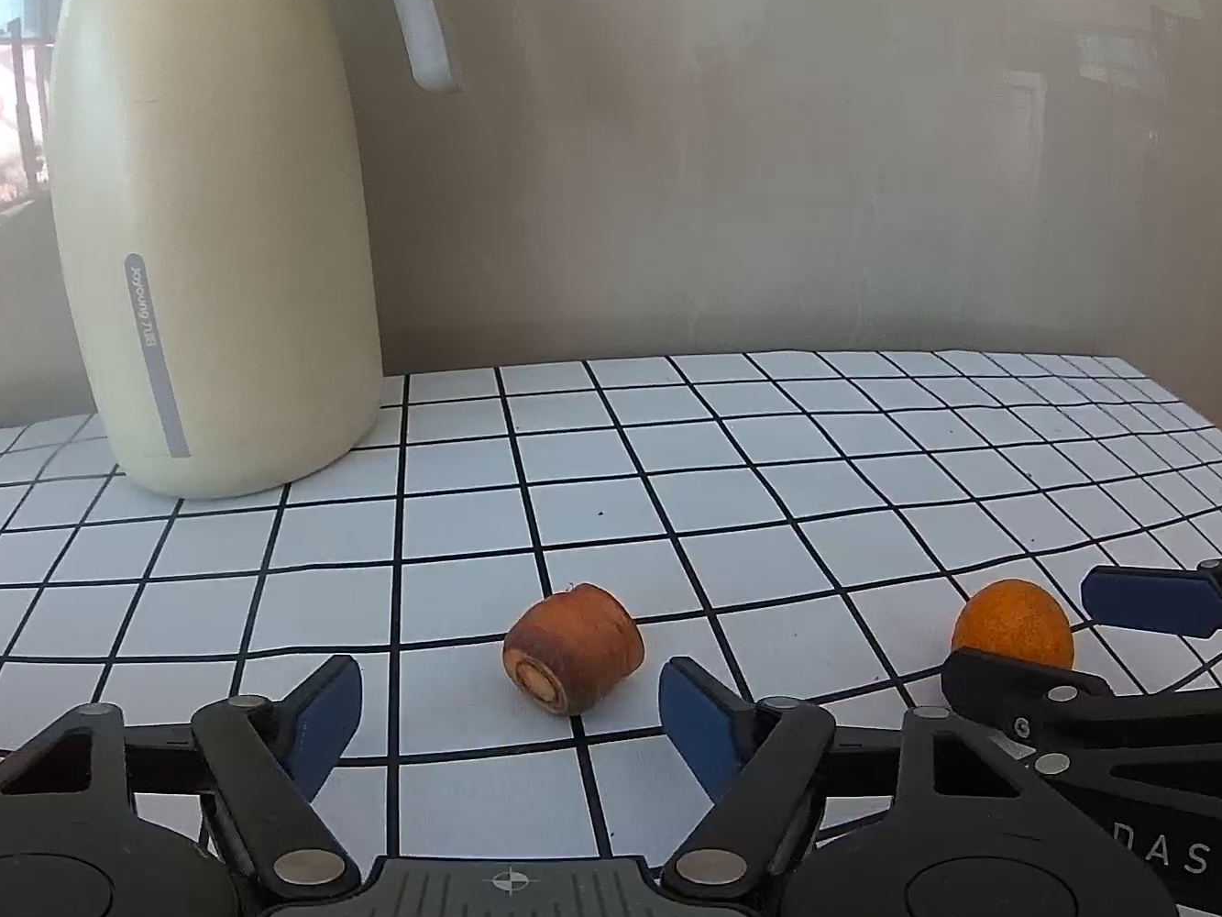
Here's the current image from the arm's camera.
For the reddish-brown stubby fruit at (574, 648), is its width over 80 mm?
no
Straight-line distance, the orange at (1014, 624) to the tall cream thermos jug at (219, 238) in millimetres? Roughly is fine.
My estimate is 273 mm.
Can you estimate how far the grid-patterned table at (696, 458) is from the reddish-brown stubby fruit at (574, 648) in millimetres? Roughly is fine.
~143 mm
